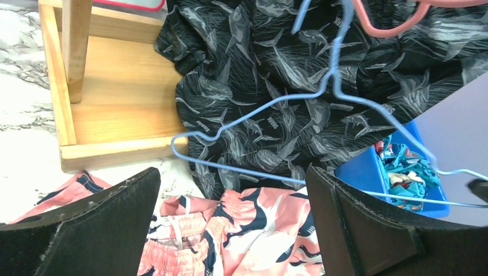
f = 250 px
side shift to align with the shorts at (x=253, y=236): Right 1.8 cm
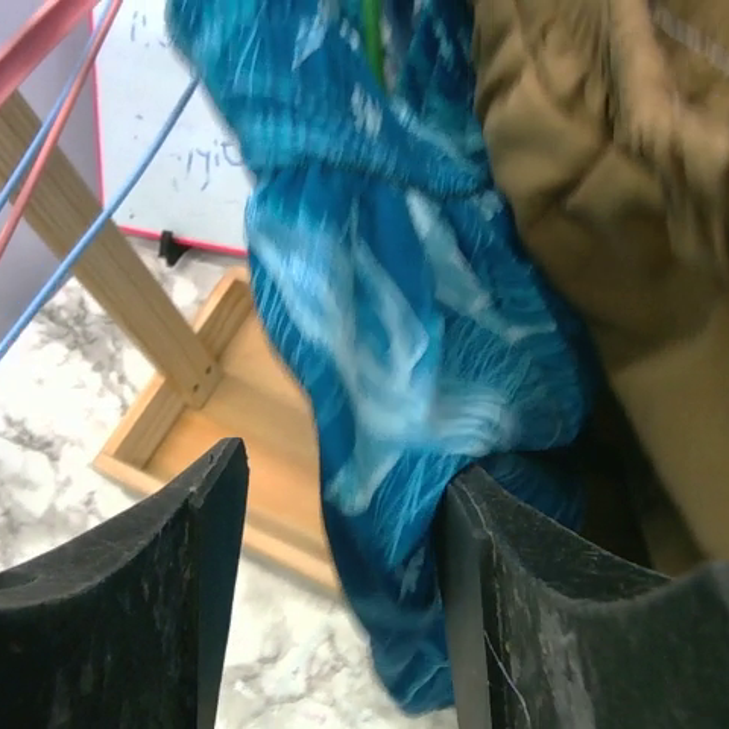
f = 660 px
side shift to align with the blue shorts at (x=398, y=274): Right 1.2 cm
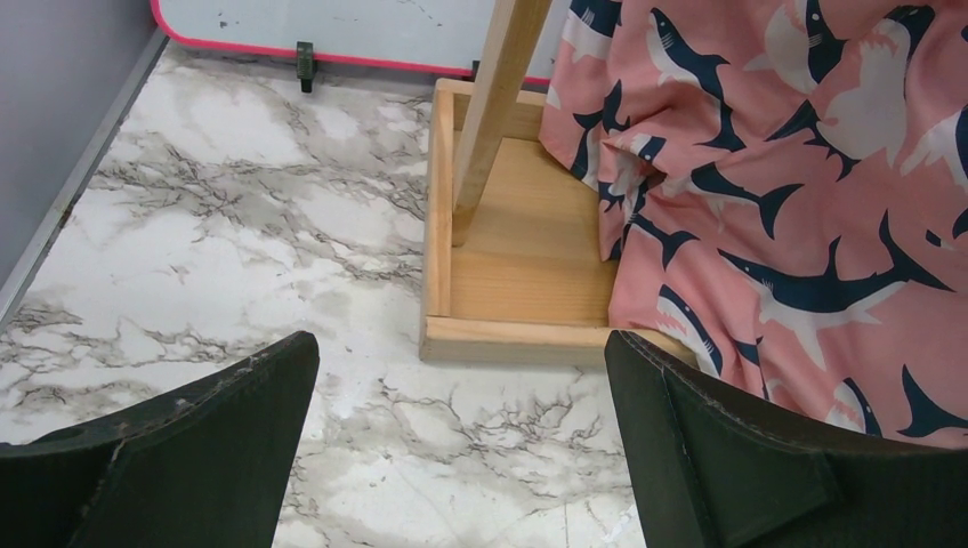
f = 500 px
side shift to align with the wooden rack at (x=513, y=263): Right 3.0 cm
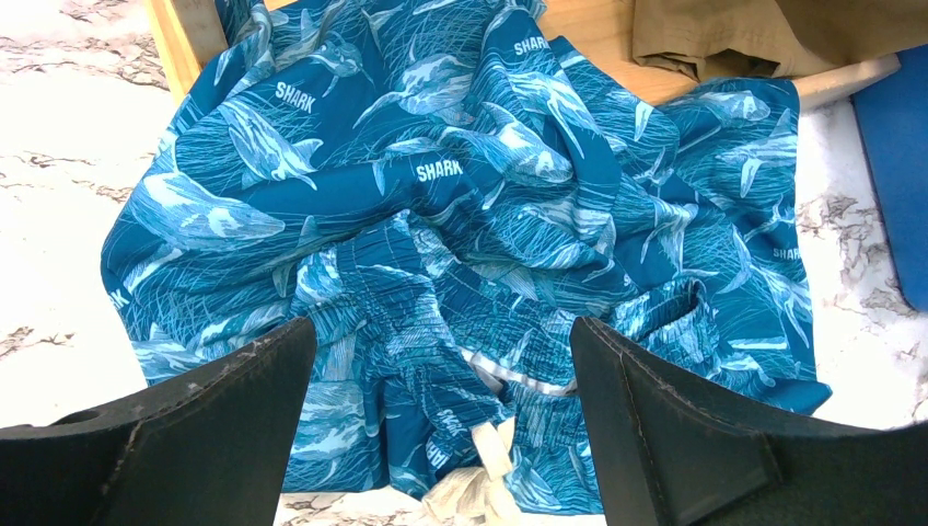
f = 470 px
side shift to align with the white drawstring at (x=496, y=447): Right 2.2 cm
